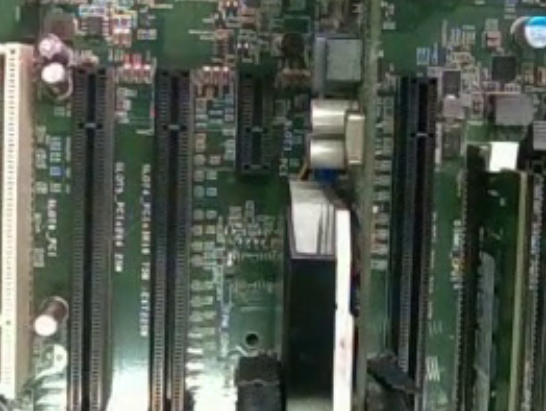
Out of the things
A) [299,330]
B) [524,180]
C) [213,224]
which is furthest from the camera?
[213,224]

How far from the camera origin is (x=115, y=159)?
0.210m

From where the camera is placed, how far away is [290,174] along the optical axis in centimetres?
21.1

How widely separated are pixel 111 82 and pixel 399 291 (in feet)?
0.299

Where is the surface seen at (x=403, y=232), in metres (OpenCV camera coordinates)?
(0.034, 0.007, 0.213)

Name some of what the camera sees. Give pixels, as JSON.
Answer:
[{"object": "gpu", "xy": [324, 407]}]

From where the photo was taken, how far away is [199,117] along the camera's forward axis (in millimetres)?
209

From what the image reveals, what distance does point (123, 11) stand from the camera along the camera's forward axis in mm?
205

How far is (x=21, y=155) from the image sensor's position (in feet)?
0.660

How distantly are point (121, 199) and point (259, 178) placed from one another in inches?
1.40

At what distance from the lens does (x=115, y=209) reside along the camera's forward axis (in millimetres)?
211

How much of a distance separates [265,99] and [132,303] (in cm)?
6.3

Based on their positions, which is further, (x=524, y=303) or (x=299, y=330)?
(x=524, y=303)

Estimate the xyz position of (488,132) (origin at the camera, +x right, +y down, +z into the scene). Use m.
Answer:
(0.056, -0.019, 0.213)

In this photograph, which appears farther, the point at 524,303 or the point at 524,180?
the point at 524,303

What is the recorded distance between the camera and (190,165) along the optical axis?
211 mm

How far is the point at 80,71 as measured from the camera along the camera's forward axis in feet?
0.668

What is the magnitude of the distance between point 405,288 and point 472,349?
0.025 m
